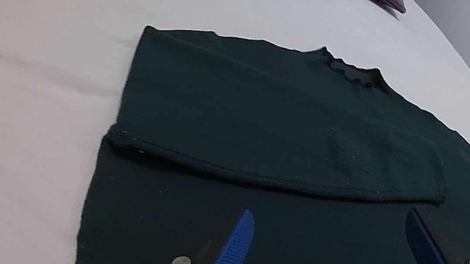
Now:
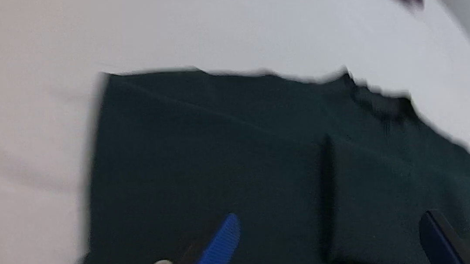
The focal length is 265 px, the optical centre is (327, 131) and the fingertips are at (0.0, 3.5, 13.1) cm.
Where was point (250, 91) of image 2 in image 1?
[250, 50]
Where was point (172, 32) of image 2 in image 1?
[193, 11]
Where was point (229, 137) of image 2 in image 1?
[233, 71]
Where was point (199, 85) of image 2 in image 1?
[212, 41]
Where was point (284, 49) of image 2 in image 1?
[277, 30]
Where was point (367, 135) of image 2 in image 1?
[339, 89]
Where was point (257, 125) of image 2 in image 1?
[254, 68]
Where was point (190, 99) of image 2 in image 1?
[206, 47]
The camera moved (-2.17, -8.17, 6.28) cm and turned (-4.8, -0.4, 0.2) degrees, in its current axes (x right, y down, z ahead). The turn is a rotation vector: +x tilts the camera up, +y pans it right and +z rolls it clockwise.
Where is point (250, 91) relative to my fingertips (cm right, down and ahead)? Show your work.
In image 1: (250, 50)
Lens distortion: too large to triangulate
Depth ≈ 21.0 cm
Right of the camera ≈ -6.3 cm
Down from the camera ≈ -3.3 cm
Offset = (right, down, depth) − fingertips = (-6.3, -3.3, 21.0) − (0.0, 3.5, 13.1) = (-6.3, -6.8, 7.9) cm
If I closed now, would that point be between the fingertips? no
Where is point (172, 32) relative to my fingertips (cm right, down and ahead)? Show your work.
In image 1: (193, 11)
Lens distortion: too large to triangulate
Depth ≈ 20.8 cm
Right of the camera ≈ -14.6 cm
Down from the camera ≈ -9.4 cm
Offset = (right, down, depth) − fingertips = (-14.6, -9.4, 20.8) − (0.0, 3.5, 13.1) = (-14.6, -12.9, 7.7) cm
If I closed now, would that point be between the fingertips? no
